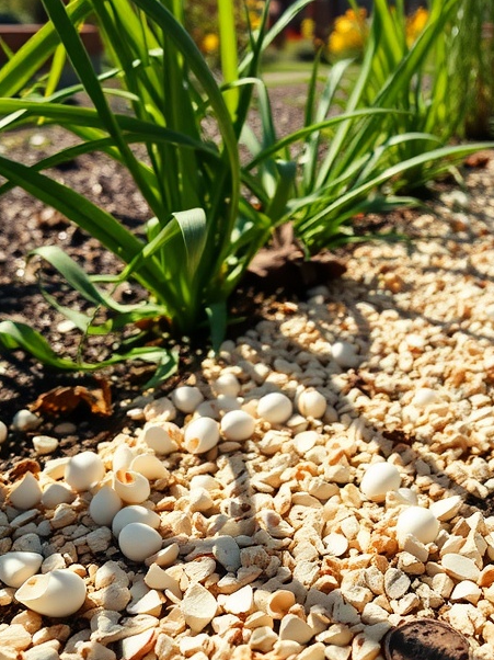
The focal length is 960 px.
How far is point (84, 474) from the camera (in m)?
0.46
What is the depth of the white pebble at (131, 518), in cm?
43.0
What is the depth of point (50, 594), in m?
0.38
